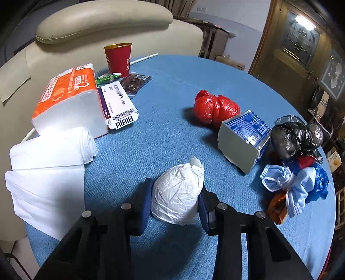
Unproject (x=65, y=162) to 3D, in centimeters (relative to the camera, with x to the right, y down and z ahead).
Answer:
(-10.5, 1.5, 9.9)

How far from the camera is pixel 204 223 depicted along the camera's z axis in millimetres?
74

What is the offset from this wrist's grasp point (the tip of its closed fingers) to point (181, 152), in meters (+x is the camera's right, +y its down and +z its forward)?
(0.012, -0.029, 0.032)

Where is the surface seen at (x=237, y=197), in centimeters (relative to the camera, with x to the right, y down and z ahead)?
(7.6, 5.8, 13.3)

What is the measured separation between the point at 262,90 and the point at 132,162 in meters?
0.507

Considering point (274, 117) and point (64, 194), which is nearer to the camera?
point (64, 194)

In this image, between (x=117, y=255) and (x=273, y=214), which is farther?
(x=273, y=214)

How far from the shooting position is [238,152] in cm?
14.6

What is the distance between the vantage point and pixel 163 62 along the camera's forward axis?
0.367 metres

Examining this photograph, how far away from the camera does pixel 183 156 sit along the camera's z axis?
0.159 metres

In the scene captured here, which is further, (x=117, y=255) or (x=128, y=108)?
(x=128, y=108)

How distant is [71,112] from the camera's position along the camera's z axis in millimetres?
105

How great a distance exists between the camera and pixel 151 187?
4.15 inches

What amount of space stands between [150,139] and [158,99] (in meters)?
0.096

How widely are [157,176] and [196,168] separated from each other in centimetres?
5.2

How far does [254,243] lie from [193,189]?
58mm

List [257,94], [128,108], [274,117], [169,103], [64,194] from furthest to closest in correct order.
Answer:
[257,94] > [274,117] > [169,103] > [128,108] > [64,194]

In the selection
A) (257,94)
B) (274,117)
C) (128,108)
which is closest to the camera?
(128,108)

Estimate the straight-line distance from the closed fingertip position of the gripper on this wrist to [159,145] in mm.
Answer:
53

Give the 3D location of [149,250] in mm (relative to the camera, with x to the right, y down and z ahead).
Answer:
(-20, 92, 92)

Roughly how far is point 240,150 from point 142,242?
142 millimetres

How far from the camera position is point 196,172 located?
0.328ft

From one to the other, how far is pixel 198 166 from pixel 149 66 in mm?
348

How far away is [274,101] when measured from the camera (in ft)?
1.132

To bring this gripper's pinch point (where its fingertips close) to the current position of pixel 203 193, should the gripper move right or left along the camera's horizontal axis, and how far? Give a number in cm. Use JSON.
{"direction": "right", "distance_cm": 2.4}

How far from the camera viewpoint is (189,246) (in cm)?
9.9

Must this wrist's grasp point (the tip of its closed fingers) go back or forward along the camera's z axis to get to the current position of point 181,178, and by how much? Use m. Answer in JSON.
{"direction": "back", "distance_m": 0.034}
